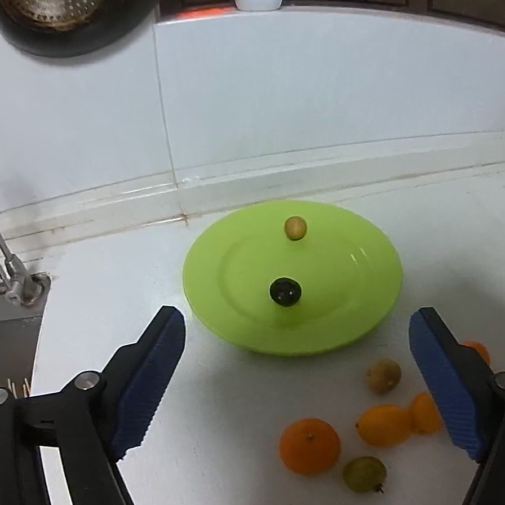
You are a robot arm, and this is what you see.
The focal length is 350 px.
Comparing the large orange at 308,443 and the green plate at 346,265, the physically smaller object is the large orange.
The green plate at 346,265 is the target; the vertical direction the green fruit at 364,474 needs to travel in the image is up.
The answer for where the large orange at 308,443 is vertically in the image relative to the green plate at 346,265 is down.
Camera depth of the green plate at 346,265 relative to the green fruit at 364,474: farther.
